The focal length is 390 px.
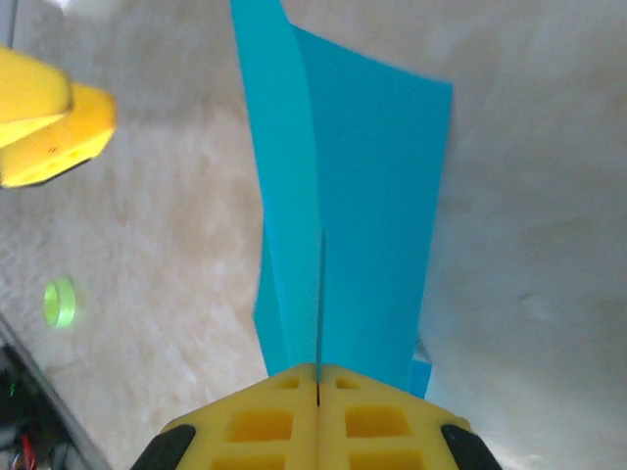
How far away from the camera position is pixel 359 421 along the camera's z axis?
0.071m

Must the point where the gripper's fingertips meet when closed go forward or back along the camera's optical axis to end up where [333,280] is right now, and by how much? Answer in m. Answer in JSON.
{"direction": "forward", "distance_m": 0.046}

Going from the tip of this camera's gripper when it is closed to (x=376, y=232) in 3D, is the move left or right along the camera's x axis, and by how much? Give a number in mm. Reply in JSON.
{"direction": "right", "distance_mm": 23}

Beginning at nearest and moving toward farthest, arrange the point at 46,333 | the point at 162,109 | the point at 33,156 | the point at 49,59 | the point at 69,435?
1. the point at 33,156
2. the point at 162,109
3. the point at 69,435
4. the point at 46,333
5. the point at 49,59

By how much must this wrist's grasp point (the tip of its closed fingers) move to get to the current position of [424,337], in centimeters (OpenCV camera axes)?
(4.1, 0.2, 5.2)

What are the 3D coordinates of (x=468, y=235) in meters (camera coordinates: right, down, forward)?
(0.055, -0.001, 0.137)

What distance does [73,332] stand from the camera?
1.126ft

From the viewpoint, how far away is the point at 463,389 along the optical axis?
0.136m

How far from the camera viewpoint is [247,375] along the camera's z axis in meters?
0.204

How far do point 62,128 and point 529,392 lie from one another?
0.209 metres

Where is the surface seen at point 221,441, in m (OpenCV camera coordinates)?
(-0.015, 0.032, 0.061)

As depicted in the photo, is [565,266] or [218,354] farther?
[218,354]

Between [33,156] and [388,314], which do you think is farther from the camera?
[33,156]

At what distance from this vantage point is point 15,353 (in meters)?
0.437

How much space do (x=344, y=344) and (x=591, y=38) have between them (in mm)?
125

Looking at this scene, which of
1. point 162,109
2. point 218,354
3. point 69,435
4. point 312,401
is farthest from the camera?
point 69,435

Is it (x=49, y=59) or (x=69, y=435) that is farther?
(x=49, y=59)

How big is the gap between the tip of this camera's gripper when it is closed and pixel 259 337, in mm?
109

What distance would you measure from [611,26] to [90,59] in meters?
0.391

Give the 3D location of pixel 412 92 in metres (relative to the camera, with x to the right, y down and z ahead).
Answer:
(0.038, -0.056, 0.148)

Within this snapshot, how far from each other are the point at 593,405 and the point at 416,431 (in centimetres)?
8.5

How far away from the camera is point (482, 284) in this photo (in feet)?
0.438

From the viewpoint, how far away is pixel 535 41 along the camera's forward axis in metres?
0.126

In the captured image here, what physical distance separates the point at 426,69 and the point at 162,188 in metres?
0.189

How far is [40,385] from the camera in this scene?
0.389 m

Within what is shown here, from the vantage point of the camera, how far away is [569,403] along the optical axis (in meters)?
0.116

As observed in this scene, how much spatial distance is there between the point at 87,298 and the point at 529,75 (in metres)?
0.351
